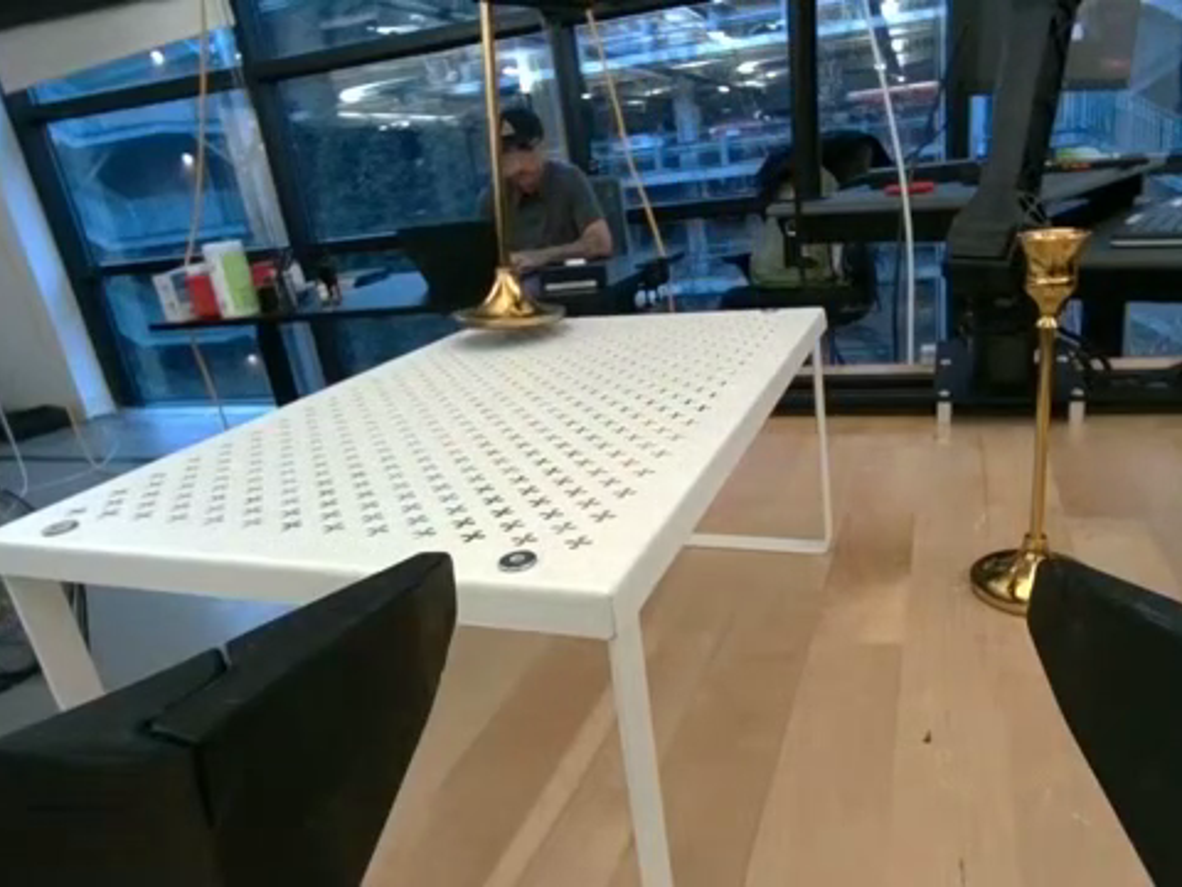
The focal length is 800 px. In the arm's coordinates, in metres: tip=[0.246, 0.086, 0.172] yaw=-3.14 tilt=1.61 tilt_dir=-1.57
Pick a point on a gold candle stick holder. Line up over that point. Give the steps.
Gold candle stick holder: at (1055, 245)
Going straight down, the gripper lands: below the picture
Offset right in the picture ≈ 0.183 m
Offset up in the picture ≈ 0.311 m
Picture right, in the arm's axes = (cos(yaw), sin(yaw)) = (cos(-3.14), sin(-3.14)) = (-1.000, -0.002)
Picture up, in the arm's axes = (-sin(yaw), cos(yaw)) = (0.002, -1.000)
Move = offset right * picture right + offset up * picture up = 0.183 * (-1.000, -0.002) + 0.311 * (0.002, -1.000) = (-0.182, -0.311) m
Target = tip + move = (0.246, 0.086) + (-0.182, -0.311) = (0.064, -0.225) m
Distance to move = sqrt((-0.182)^2 + (-0.311)^2) = 0.360 m
Lined up before moving (within 0.02 m)? 0.360 >= 0.02, so no
